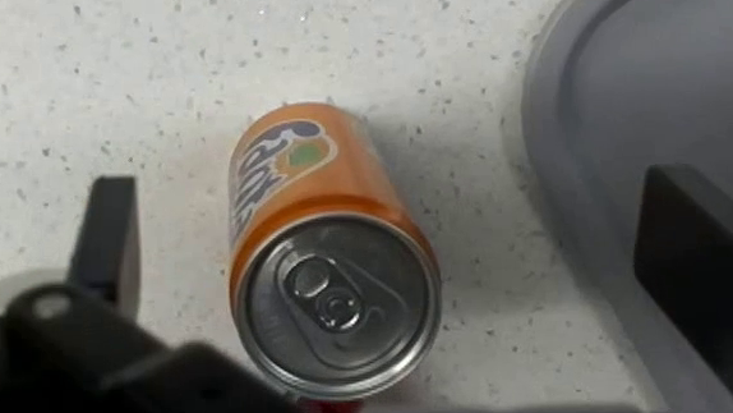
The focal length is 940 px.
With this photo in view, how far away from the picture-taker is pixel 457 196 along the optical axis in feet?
1.179

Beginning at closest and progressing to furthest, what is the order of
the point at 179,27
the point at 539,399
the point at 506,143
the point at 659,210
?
the point at 659,210, the point at 179,27, the point at 506,143, the point at 539,399

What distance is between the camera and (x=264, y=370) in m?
0.260

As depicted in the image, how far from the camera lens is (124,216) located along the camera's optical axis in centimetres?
13.9

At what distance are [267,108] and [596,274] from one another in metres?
0.137

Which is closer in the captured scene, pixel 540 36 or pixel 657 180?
pixel 657 180

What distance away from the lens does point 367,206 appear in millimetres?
250

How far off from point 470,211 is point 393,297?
0.111 metres

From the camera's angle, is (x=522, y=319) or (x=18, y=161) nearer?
(x=18, y=161)

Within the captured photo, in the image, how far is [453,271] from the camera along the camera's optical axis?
1.214 feet

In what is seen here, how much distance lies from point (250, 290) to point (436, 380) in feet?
0.493

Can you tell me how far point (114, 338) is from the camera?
4.24 inches

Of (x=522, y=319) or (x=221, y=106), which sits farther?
(x=522, y=319)

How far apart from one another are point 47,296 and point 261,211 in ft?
0.483

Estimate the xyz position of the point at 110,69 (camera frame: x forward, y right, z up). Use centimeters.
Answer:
(32.4, -9.1, 4.9)

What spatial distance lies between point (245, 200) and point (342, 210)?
0.151 ft

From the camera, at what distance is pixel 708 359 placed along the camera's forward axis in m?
0.153

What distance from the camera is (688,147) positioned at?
0.365 m

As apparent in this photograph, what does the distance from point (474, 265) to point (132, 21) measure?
0.158 m

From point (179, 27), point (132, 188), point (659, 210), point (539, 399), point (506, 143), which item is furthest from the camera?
point (539, 399)

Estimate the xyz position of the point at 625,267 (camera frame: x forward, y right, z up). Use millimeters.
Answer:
(371, 94, -22)

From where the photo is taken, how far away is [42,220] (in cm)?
34.1

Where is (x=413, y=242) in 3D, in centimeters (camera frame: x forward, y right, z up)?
(25.3, 1.2, -0.9)
